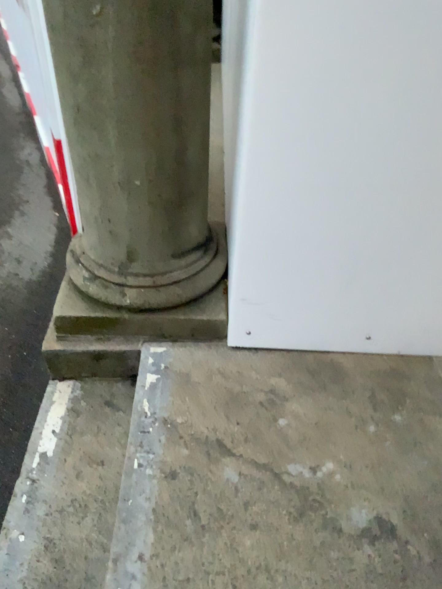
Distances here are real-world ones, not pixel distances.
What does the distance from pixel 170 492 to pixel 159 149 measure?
90 centimetres

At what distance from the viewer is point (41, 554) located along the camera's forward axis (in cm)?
127

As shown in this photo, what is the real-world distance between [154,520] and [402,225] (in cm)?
99

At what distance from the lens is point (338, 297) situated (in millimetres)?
1479

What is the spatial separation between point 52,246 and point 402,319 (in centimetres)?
165

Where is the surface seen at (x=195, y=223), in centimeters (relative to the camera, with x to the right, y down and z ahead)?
(-8, -21, 158)

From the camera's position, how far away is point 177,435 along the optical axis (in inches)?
53.9

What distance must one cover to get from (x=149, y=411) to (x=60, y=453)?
321 millimetres

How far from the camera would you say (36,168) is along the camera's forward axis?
9.86ft

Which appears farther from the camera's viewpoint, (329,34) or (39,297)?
(39,297)

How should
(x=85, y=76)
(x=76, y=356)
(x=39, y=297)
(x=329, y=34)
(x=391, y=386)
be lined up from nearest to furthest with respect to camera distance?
(x=329, y=34), (x=85, y=76), (x=391, y=386), (x=76, y=356), (x=39, y=297)

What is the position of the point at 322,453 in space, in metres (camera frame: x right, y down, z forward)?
(0.28, 0.45, 1.34)

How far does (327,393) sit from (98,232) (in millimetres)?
859

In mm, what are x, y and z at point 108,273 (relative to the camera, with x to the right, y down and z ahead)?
(-355, -46, 1545)

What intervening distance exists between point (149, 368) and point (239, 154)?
73cm

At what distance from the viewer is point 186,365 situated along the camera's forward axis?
5.07 ft

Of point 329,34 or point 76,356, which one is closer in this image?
point 329,34

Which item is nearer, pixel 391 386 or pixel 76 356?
pixel 391 386

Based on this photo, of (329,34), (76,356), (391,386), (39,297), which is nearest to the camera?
(329,34)

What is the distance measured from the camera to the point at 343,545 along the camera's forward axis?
45.9 inches

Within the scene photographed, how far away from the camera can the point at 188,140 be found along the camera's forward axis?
1.35 meters

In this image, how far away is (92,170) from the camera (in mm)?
1351

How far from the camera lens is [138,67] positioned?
3.75 feet
